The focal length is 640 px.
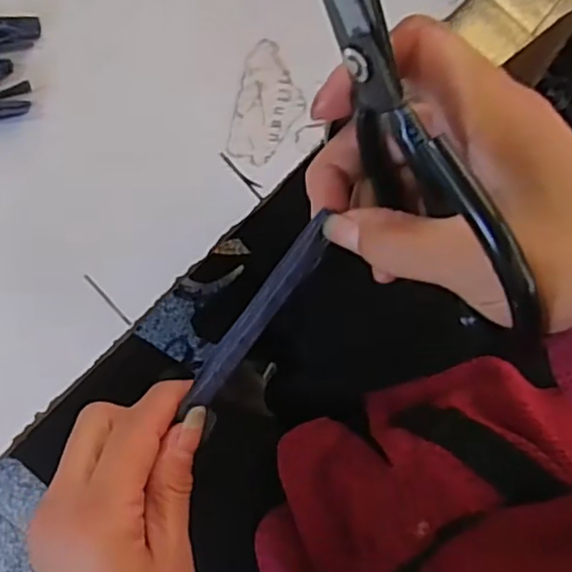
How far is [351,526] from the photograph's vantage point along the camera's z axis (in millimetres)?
434

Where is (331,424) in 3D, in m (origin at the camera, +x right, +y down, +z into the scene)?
(0.033, 0.118, 0.543)

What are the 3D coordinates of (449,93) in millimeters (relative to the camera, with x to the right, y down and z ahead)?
(50, -61, 228)

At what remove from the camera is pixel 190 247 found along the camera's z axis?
31.9 centimetres

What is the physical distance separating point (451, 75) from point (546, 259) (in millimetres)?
67

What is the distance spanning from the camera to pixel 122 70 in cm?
31.7

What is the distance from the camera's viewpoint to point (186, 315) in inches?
12.57

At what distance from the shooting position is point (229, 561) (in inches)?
21.92

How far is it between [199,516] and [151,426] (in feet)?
1.129

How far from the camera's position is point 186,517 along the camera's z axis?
25.5 cm

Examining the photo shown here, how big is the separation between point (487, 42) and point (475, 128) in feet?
3.508

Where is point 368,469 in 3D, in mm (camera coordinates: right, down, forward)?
(56, 134, 468)

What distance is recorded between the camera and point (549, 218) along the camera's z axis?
8.71 inches

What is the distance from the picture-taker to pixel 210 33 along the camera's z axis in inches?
12.78

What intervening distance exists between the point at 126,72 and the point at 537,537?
30.7 centimetres

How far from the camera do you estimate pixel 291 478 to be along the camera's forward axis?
1.622 ft
